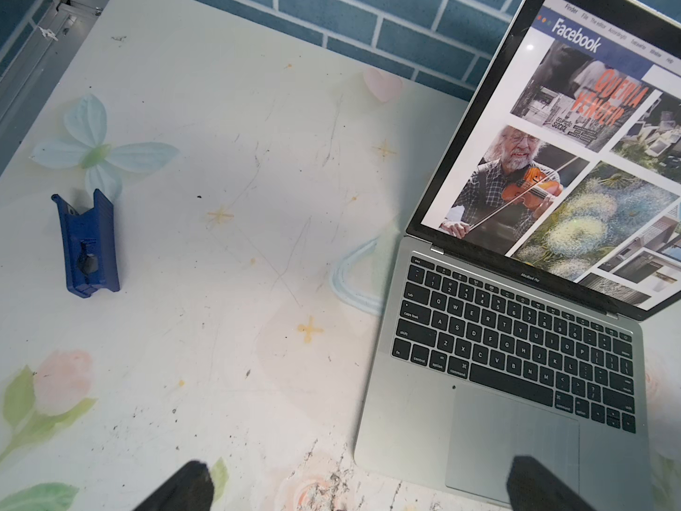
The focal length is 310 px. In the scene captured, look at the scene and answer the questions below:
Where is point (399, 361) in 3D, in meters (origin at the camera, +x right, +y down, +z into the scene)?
(0.056, 0.094, 0.286)

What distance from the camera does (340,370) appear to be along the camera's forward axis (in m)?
0.28

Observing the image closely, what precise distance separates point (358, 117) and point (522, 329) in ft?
0.97

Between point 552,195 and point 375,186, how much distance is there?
0.569 feet

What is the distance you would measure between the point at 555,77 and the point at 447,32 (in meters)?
0.22

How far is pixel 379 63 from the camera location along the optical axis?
1.434ft

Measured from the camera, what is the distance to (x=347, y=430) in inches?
10.42

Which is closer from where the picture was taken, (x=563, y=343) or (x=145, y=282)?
(x=145, y=282)

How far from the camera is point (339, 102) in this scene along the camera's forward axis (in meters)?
0.40

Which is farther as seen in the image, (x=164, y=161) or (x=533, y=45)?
(x=164, y=161)

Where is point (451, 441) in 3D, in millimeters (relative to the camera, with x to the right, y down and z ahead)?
(100, 158, 267)

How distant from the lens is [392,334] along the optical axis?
0.964 feet

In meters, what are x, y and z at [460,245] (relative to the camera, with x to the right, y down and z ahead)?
(0.125, -0.008, 0.323)

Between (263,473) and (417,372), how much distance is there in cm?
15.2

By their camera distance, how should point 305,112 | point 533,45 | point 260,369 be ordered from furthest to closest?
point 305,112, point 260,369, point 533,45

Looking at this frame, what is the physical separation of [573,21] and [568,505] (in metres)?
0.25

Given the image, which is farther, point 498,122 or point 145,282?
point 145,282

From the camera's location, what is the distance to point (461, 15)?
37.2 centimetres

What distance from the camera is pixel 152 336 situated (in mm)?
269

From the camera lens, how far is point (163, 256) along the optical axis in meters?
0.29

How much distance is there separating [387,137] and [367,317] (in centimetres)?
21.0

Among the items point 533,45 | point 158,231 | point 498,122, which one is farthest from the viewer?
point 158,231

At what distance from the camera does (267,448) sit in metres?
0.25
